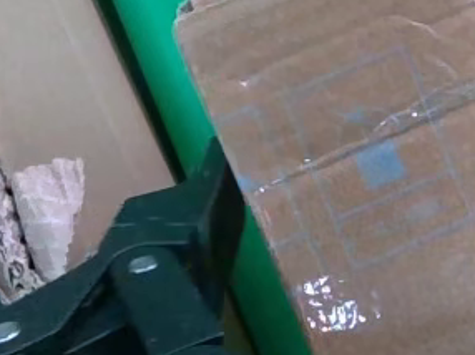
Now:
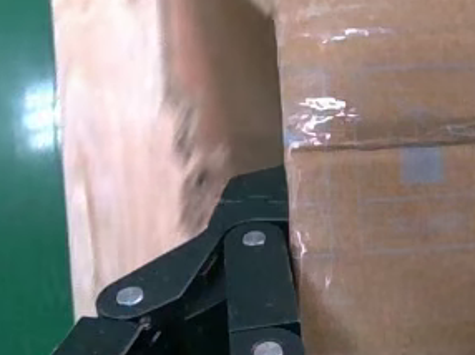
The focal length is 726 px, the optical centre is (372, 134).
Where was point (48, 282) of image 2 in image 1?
out of view
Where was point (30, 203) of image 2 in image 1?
out of view
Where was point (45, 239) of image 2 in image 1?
out of view
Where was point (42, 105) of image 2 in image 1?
out of view
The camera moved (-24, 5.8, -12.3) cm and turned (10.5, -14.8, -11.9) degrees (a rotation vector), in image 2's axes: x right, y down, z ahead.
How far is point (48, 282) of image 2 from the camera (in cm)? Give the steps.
Match in image 1: out of view, so can't triangulate
Depth ~ 54.8 cm
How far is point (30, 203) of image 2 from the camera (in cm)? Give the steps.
Match in image 1: out of view, so can't triangulate
Depth ~ 56.2 cm
